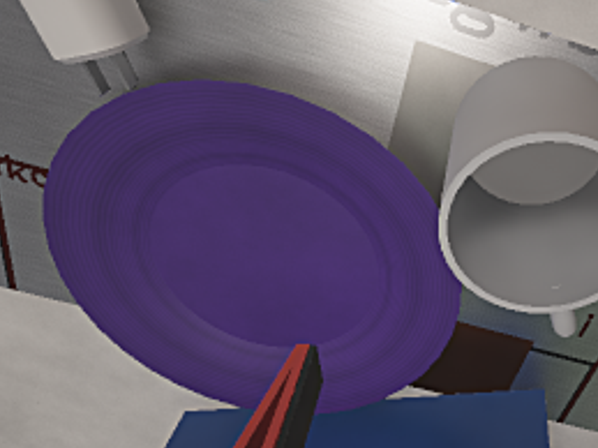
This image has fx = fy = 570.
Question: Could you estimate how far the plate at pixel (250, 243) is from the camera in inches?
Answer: 12.7 inches

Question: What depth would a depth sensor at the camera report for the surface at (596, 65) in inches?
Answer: 8.7 inches

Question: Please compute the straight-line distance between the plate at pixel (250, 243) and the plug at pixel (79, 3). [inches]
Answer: 5.2 inches

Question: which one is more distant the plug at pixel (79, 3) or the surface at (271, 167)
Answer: the surface at (271, 167)

